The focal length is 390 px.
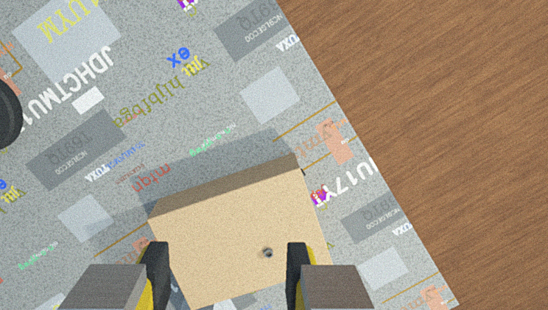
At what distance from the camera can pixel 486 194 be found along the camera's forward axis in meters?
1.44

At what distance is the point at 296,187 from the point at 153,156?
169mm

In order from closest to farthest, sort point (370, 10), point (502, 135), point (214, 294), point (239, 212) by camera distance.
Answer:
point (239, 212) → point (214, 294) → point (370, 10) → point (502, 135)

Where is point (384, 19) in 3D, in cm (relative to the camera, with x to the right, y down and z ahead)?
(35.0, -42.9, 125.3)

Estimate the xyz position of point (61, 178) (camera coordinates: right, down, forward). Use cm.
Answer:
(-24.7, 2.7, 44.4)

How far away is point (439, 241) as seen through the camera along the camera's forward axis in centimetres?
149.2

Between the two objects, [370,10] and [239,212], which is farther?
[370,10]

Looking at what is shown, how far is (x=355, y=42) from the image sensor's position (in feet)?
4.16

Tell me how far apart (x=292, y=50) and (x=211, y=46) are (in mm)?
86

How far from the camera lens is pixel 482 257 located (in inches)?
59.86

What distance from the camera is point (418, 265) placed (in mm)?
501

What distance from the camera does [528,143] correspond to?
4.584 ft

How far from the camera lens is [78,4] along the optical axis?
393 millimetres

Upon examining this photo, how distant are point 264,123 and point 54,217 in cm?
27.6

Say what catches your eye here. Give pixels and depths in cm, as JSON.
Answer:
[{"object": "box", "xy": [237, 230], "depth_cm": 41.1}, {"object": "nut", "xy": [268, 250], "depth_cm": 41.3}]

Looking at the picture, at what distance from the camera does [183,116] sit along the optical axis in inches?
16.97

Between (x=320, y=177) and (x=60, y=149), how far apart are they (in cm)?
29.9
